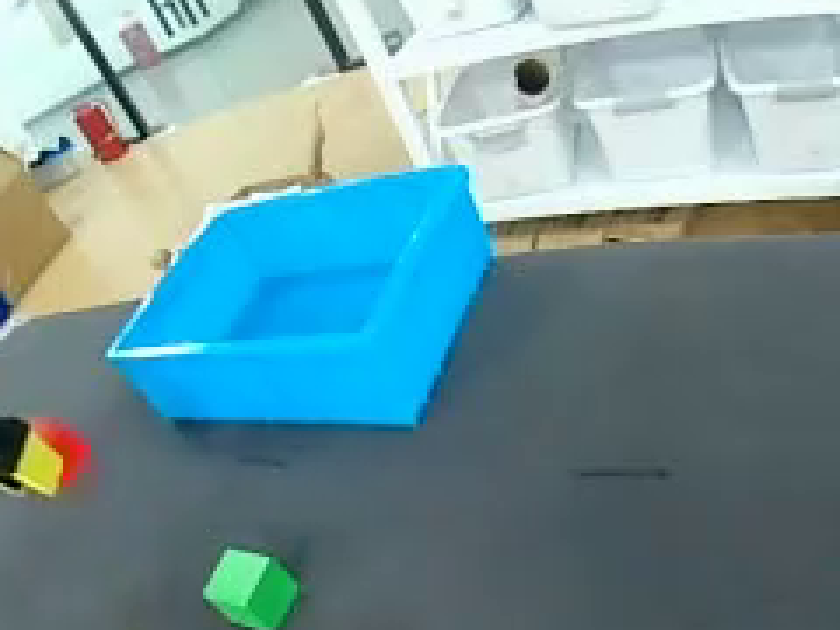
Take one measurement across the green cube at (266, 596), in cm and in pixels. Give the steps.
Real span ~ 4.5 cm
Opposite edges: (215, 571), (297, 612)
Span in pixels = sqrt((297 - 215)**2 + (612 - 571)**2) = 92 px
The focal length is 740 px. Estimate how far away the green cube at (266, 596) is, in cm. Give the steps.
Distance from the camera = focal length * real span / span in pixels = 740 * 4.5 / 92 = 36.2 cm
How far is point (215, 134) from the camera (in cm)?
315.2
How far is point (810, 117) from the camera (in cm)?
124.1
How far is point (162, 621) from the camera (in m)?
0.39
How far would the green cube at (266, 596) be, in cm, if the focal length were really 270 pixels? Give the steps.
Distance from the camera = focal length * real span / span in pixels = 270 * 4.5 / 92 = 13.2 cm
